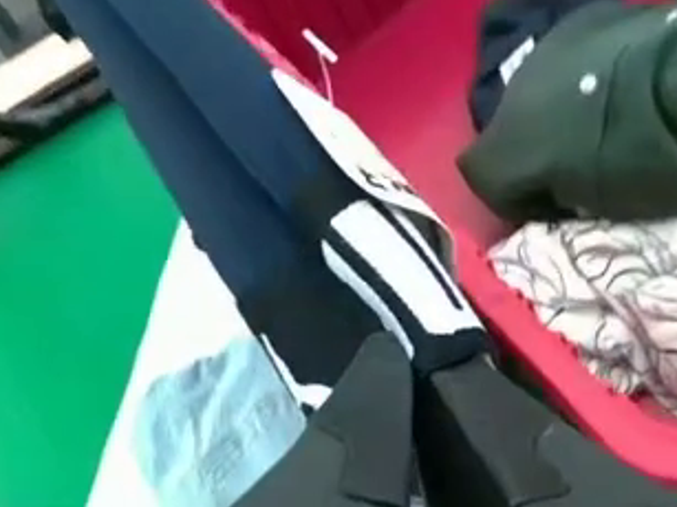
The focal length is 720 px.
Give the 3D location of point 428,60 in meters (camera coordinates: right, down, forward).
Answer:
(0.088, -0.189, 0.708)

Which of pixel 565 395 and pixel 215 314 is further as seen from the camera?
pixel 215 314

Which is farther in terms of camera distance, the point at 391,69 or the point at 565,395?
the point at 391,69

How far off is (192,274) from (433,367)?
601mm

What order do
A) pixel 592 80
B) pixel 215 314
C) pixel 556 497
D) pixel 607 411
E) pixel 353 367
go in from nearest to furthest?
pixel 556 497
pixel 353 367
pixel 607 411
pixel 592 80
pixel 215 314

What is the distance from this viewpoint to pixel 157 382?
618mm

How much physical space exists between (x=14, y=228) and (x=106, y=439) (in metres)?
0.312

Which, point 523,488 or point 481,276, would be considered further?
point 481,276

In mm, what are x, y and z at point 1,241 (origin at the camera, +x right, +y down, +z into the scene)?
(-379, -13, 799)

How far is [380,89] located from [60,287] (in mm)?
382

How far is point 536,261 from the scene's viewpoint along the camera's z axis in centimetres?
49.3

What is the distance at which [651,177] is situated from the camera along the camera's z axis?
0.457 metres

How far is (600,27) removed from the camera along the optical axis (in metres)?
0.530

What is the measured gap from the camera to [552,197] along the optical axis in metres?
0.510

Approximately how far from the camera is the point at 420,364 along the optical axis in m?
0.094

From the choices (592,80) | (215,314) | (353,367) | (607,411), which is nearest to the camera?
(353,367)

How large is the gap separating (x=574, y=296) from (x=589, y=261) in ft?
0.089

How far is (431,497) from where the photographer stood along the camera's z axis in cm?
8.5

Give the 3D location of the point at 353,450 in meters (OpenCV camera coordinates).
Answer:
(0.001, 0.019, 0.069)

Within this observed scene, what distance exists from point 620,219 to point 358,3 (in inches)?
14.18

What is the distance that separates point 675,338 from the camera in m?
0.463

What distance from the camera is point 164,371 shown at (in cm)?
62.2

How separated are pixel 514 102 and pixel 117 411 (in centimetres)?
42.2
